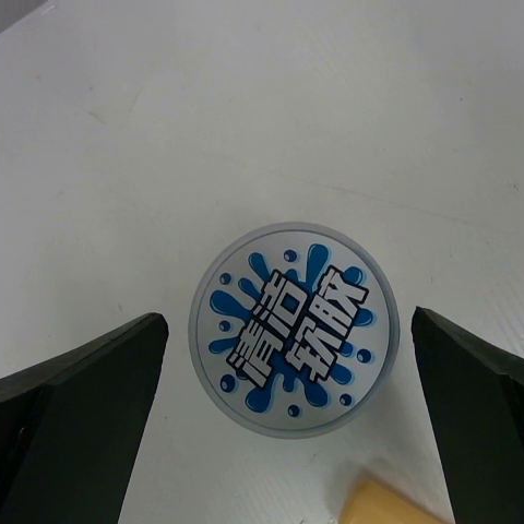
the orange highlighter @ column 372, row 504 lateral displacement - Right 1.2in
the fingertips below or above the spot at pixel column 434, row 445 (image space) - Above
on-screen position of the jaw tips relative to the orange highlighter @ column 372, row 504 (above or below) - Above
